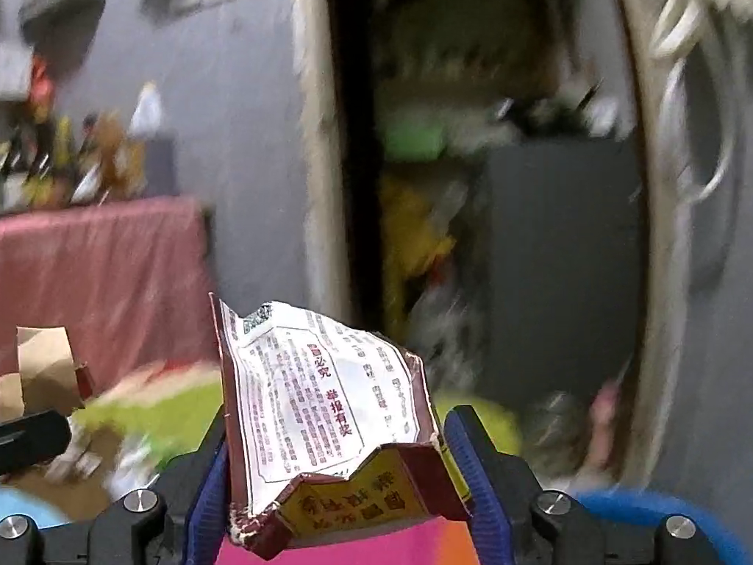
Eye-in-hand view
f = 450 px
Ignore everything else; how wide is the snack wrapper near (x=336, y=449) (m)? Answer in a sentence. To fit around the snack wrapper near (x=336, y=449), the fingers should spread 0.046 metres.
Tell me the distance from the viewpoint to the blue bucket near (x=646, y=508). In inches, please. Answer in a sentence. The depth of the blue bucket near (x=646, y=508) is 14.0 inches.
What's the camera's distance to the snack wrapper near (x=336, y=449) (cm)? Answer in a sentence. The distance from the camera to the snack wrapper near (x=336, y=449) is 9.1 centimetres.
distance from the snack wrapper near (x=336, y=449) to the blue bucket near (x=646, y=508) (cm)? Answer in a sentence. The real-world distance between the snack wrapper near (x=336, y=449) and the blue bucket near (x=646, y=508) is approximately 46.3 centimetres.
